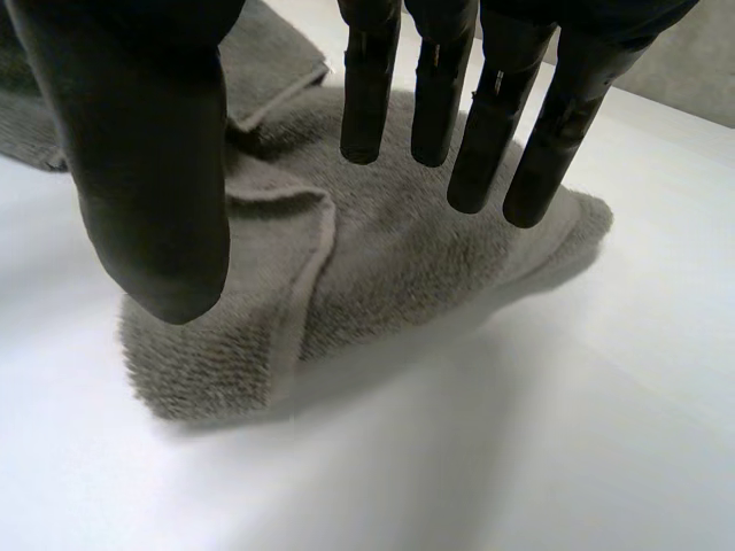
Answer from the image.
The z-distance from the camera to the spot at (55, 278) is 7.9 in.
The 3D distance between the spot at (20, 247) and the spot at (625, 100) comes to 26.4 in.
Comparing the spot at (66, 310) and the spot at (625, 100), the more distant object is the spot at (625, 100).
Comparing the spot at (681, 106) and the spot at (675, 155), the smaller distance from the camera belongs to the spot at (675, 155).
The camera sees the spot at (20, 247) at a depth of 8.3 in.
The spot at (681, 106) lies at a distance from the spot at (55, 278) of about 28.1 in.
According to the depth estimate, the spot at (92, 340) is 7.2 in from the camera.
